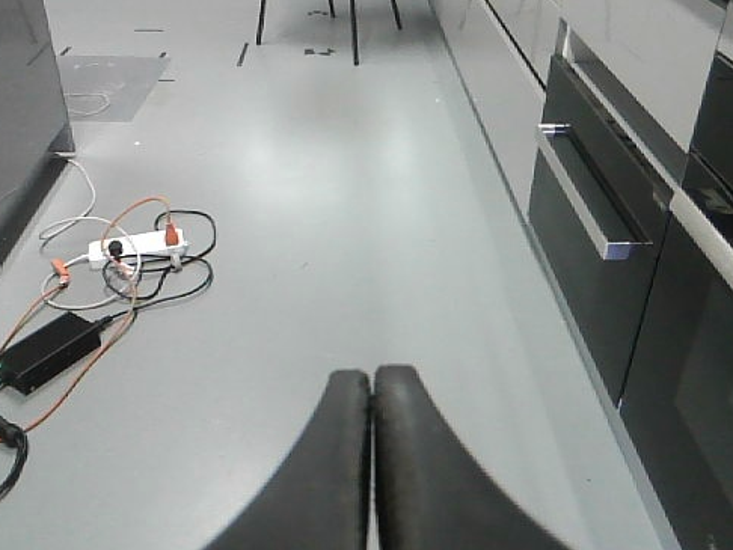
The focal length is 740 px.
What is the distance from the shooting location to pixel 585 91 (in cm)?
130.5

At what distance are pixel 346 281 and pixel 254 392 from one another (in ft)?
1.291

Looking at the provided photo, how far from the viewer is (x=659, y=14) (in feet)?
3.163

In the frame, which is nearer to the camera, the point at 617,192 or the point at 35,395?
the point at 617,192

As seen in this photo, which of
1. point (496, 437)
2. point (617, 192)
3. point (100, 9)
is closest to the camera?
point (617, 192)

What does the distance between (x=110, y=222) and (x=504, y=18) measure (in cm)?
112.6

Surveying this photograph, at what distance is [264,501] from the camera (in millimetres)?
80

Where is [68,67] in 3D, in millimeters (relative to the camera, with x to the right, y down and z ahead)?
(-1117, -781, 2777)

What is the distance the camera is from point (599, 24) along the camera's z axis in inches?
46.81

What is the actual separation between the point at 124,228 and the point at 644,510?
1.339 m

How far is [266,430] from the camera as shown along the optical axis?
133.4 cm

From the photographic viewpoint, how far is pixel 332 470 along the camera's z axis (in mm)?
86

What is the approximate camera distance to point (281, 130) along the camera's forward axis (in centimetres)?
235.6

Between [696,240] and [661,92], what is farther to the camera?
[661,92]

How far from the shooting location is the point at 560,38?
4.656 ft

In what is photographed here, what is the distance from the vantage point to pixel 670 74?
3.107 feet

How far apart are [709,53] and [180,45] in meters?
2.525

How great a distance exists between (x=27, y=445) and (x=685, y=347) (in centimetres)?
105.5

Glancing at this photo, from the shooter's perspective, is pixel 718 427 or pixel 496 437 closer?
pixel 718 427

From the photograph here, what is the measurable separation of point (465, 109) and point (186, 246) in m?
1.165

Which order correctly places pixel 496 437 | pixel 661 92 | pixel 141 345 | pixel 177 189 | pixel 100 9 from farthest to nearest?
pixel 100 9, pixel 177 189, pixel 141 345, pixel 496 437, pixel 661 92

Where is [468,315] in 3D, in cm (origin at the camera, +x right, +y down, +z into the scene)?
(21.8, 8.7, 160.3)

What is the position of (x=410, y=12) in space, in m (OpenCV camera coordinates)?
(0.204, -1.207, 3.370)
